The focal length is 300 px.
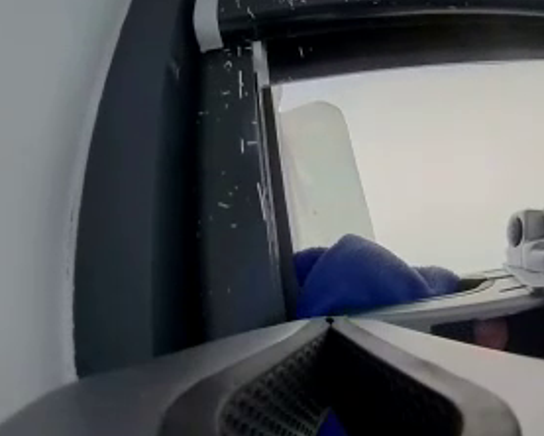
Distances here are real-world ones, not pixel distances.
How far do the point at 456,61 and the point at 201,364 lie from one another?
0.711 feet

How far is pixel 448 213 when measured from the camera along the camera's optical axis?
0.21m

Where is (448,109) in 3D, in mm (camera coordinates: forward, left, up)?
(227, -160, 98)

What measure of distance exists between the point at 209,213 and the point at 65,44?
9.9 cm

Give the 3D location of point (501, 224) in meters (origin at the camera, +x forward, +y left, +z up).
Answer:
(0.198, -0.184, -0.011)

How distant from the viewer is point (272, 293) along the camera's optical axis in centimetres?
12.9

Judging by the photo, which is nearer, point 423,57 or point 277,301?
point 277,301

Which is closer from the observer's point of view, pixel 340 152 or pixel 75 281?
pixel 75 281

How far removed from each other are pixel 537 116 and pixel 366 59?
0.681 ft

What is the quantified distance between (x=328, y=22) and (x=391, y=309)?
0.17 meters

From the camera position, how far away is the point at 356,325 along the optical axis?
0.336ft

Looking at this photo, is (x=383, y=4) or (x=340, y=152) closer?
(x=383, y=4)

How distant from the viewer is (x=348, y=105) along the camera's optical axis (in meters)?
0.24

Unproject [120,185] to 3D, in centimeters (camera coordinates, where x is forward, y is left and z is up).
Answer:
(11.9, 6.2, 1.2)

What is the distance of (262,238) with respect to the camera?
13.6cm

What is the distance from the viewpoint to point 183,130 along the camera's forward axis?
147 mm

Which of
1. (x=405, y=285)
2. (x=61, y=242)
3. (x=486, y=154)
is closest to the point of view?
(x=61, y=242)

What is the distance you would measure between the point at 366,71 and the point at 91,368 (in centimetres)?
21.1

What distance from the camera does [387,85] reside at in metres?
0.24

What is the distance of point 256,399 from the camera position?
7.5 cm

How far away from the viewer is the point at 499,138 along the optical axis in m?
0.21

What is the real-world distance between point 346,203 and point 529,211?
128 mm

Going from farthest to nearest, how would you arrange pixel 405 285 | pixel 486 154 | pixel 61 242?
pixel 486 154 > pixel 405 285 > pixel 61 242
